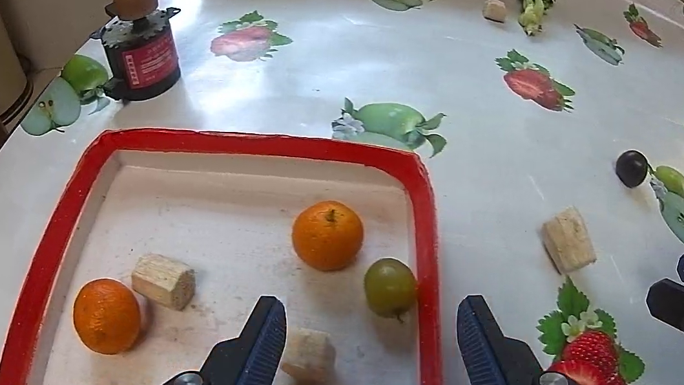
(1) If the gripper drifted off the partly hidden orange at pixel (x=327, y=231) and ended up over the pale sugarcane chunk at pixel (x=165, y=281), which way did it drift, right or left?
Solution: left
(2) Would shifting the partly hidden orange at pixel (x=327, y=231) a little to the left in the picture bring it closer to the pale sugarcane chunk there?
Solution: yes
